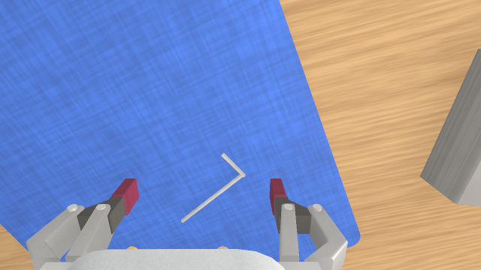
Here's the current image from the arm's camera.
For a straight-on approach to the hex key, shift the end effector 9 mm to the right and 18 mm down.
With the gripper as reference, the spot at (152, 223) sits to the left.
Between the spot at (113, 22) and the spot at (433, 104), the closer to the fingers is the spot at (113, 22).
The camera sees the hex key at a depth of 194 mm.
